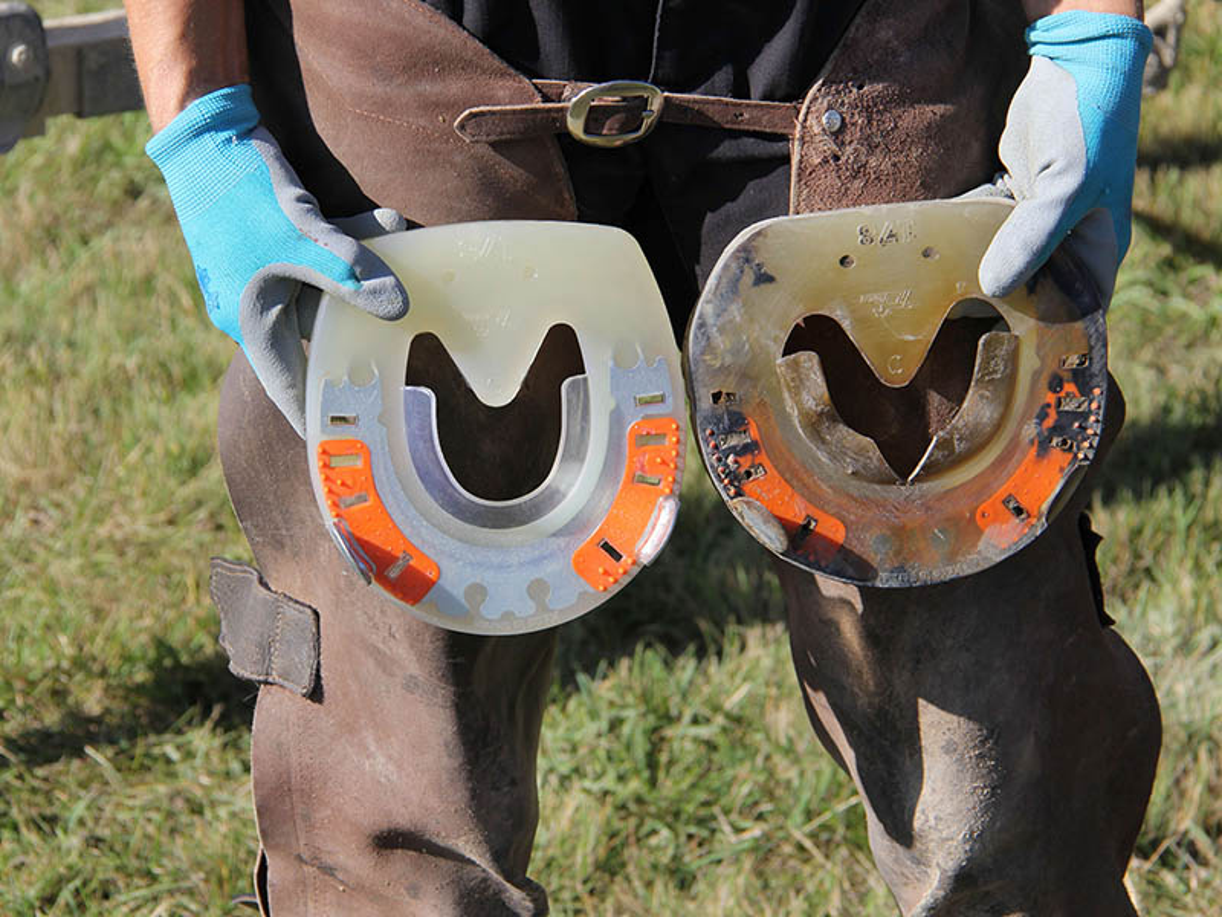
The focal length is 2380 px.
what is distance of the brass belt buckle seen at (614, 93) to the camera
Give it in meters. -> 1.036
What distance is there between the blue knit glove seen at (265, 239) and the glove cuff seen at (206, 149) in meters? -> 0.053
Find the distance between the blue knit glove seen at (265, 239) and the camera. Give it in meters. -> 1.031
I want to know how far the brass belt buckle seen at (614, 93) is from point (428, 462). Give it in meters. -> 0.180
